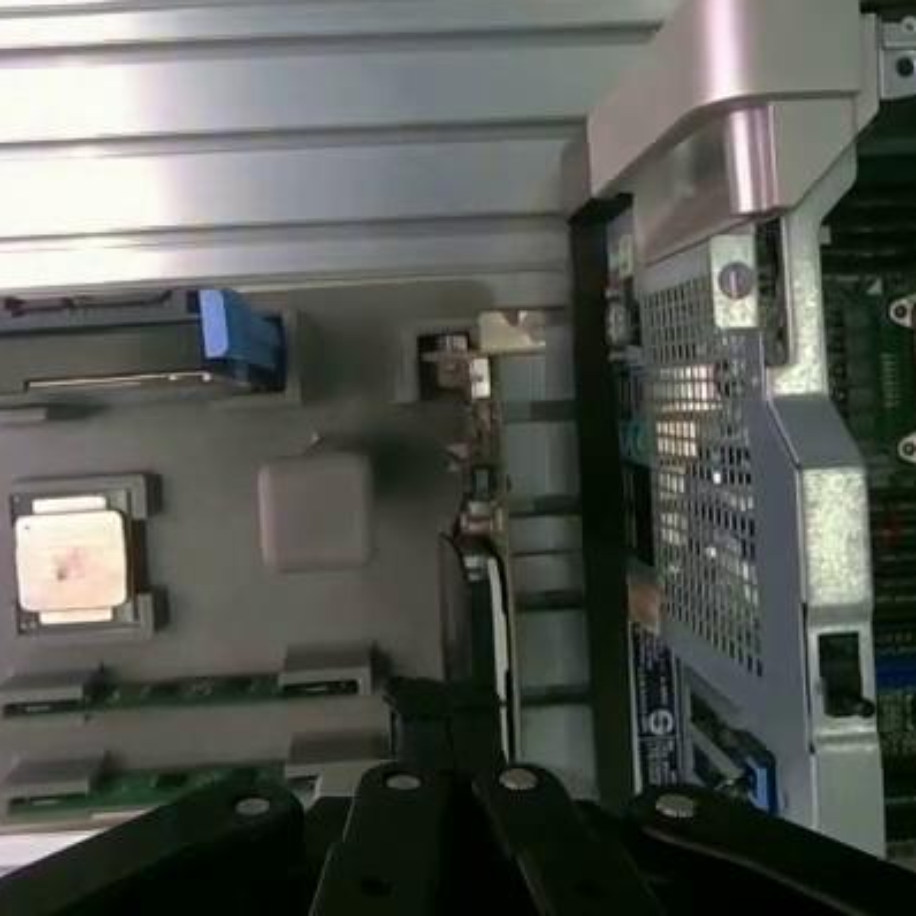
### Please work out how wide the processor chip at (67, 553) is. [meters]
Somewhere near 0.043 m.

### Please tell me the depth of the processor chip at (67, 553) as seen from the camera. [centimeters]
Roughly 35.3 cm.

